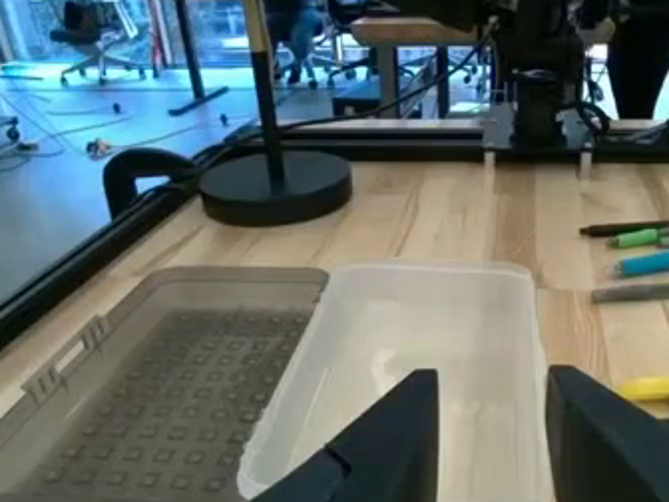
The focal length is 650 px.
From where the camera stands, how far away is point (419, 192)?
64.7 centimetres

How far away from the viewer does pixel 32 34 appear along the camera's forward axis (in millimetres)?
5145

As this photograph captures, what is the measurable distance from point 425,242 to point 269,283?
0.460ft

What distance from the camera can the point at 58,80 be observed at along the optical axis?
203.45 inches

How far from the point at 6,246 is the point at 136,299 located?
2685mm

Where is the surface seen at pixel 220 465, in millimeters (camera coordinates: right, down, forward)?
(-56, 107, 327)

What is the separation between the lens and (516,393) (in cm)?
34.8

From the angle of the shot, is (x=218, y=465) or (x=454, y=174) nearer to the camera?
(x=218, y=465)

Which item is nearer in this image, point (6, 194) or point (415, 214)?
point (415, 214)

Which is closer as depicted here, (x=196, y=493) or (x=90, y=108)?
(x=196, y=493)

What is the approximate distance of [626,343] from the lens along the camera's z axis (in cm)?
38.2

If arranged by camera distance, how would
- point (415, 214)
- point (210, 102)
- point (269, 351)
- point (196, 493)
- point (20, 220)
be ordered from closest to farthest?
point (196, 493), point (269, 351), point (415, 214), point (20, 220), point (210, 102)

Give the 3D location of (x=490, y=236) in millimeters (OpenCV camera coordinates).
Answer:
(135, -13, 543)

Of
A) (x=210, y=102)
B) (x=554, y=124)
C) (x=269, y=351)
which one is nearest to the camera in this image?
(x=269, y=351)

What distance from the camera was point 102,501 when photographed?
31.2cm

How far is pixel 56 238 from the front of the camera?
289.6 cm

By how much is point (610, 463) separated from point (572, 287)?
0.405 m

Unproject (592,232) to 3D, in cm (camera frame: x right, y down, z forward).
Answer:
(21.8, -1.7, 52.2)

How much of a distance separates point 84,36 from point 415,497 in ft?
17.945

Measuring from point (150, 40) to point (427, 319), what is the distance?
5.014 meters

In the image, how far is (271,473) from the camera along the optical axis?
0.297m

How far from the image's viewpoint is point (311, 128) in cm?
81.0

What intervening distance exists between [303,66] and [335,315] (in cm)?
405.7
